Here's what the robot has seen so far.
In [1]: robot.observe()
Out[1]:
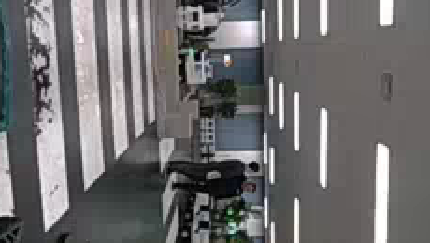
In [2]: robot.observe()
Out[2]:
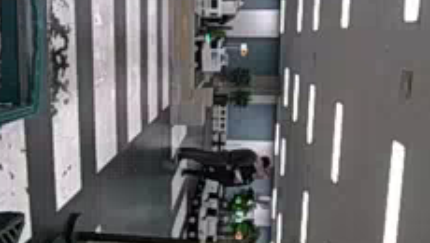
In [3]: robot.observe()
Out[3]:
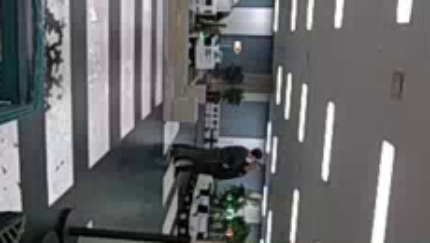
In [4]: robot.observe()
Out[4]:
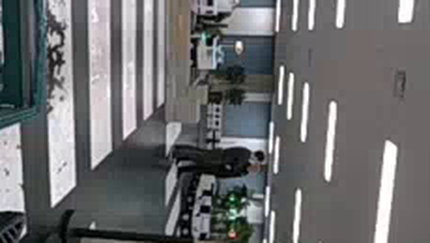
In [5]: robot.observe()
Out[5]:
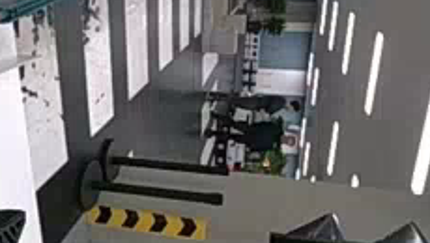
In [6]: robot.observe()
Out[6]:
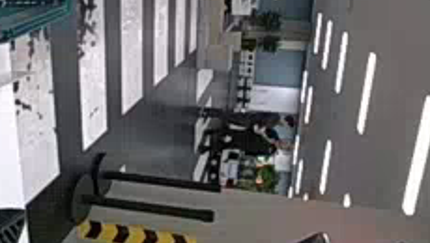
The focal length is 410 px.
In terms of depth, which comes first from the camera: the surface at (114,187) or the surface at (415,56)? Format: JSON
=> {"result": "surface at (114,187)"}
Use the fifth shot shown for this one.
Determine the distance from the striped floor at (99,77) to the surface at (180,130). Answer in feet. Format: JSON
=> {"result_ft": 9.2}
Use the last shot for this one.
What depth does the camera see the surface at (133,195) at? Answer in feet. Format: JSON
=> {"result_ft": 10.3}
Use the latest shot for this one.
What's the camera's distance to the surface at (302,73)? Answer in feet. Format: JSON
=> {"result_ft": 42.9}
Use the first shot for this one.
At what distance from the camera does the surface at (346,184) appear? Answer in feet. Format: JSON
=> {"result_ft": 17.8}
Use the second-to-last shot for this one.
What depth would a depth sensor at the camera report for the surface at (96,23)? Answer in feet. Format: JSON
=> {"result_ft": 8.2}
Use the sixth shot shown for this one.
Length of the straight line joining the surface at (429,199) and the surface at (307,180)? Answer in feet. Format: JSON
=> {"result_ft": 23.3}
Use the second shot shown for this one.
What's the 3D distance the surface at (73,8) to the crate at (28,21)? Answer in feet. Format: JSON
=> {"result_ft": 7.9}
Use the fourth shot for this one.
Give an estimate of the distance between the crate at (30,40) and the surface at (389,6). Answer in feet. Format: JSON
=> {"result_ft": 14.8}
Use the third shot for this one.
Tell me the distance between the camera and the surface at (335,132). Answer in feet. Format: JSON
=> {"result_ft": 20.2}
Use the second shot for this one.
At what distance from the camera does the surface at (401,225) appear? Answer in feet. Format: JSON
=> {"result_ft": 13.3}
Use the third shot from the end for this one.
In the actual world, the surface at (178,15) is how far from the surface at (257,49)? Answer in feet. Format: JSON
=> {"result_ft": 22.6}
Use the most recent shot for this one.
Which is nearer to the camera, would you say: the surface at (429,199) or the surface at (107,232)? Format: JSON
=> {"result": "surface at (107,232)"}
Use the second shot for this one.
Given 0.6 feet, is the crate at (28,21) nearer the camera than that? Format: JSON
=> {"result": false}
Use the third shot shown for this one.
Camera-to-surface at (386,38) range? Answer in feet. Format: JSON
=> {"result_ft": 14.3}
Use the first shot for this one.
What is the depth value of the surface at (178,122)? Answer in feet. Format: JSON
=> {"result_ft": 22.6}
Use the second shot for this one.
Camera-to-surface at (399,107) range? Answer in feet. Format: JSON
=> {"result_ft": 13.7}
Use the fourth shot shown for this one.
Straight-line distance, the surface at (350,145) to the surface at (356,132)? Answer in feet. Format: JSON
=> {"result_ft": 0.9}
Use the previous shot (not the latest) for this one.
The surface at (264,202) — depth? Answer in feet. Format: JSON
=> {"result_ft": 9.5}
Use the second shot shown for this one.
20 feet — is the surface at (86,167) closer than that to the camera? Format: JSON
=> {"result": true}
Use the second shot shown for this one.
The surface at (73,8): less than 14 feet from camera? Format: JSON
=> {"result": true}
